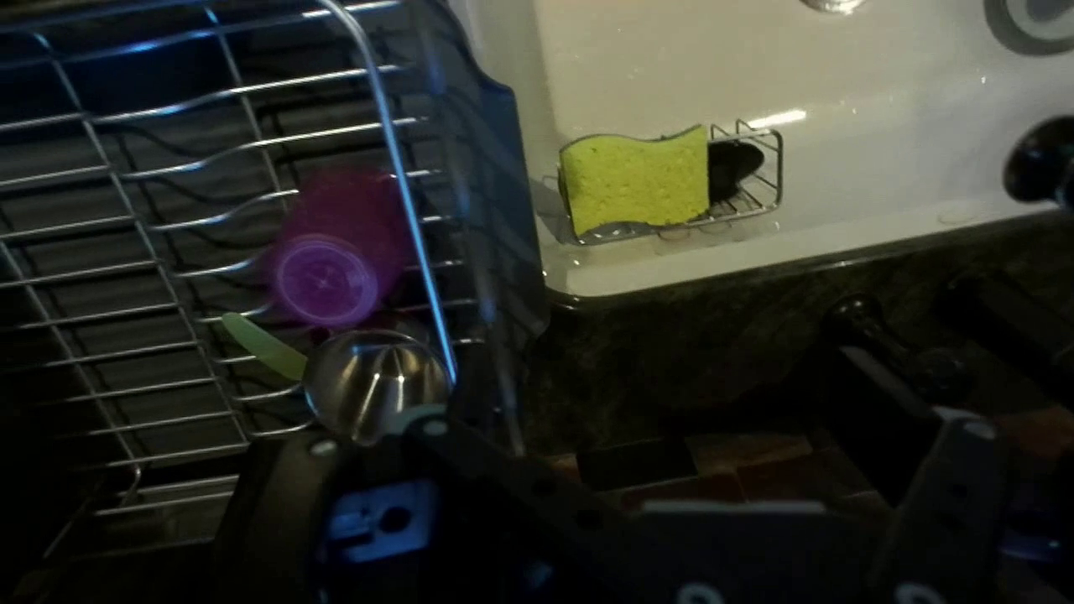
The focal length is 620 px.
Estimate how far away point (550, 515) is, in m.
0.086
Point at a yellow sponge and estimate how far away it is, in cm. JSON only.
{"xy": [635, 181], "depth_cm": 49.3}
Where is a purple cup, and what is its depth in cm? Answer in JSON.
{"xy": [341, 254], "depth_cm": 30.3}
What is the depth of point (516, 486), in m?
0.092
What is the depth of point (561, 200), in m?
0.522
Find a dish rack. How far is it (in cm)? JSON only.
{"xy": [188, 101], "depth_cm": 32.7}
